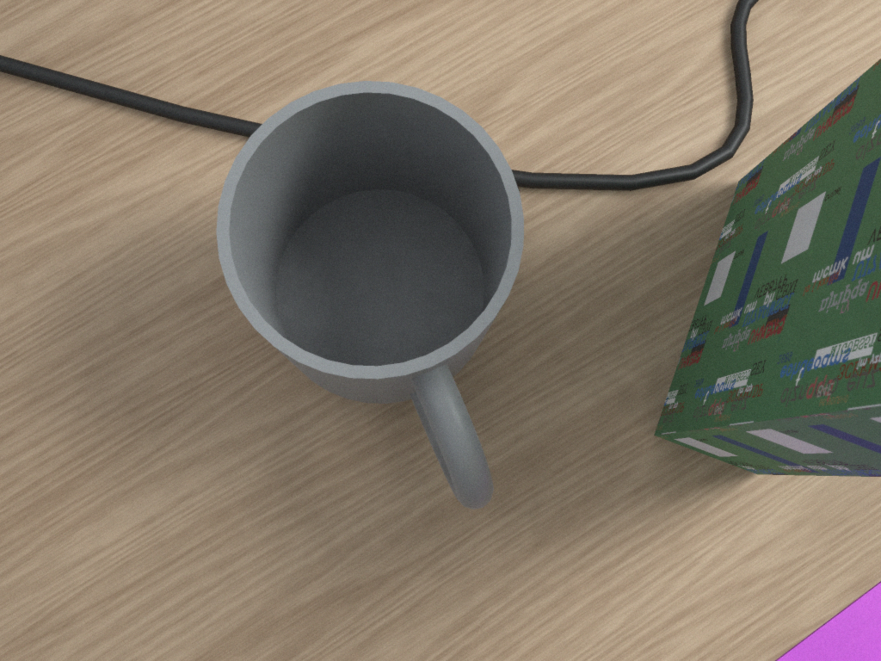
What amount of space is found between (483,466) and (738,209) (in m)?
0.131

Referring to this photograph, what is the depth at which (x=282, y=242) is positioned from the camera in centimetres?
27.7

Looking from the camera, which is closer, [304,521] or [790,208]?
[790,208]

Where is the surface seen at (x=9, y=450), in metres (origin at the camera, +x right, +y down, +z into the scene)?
(-0.135, 0.038, 0.276)

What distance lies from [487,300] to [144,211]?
0.118 meters

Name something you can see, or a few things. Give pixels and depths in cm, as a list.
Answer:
- mug (377, 251): 28.6 cm

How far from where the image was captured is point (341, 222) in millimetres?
287

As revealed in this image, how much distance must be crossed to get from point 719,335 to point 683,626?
94mm

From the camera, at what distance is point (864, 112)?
206 millimetres

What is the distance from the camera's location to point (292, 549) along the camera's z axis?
0.900ft

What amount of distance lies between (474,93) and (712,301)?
0.106 metres

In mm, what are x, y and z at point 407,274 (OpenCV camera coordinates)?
(-11, -18, 285)

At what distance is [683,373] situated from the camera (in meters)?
0.276

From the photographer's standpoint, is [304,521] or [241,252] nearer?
[241,252]

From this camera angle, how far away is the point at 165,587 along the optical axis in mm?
271

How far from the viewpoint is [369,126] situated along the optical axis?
23.6 cm

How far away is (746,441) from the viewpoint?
0.754ft
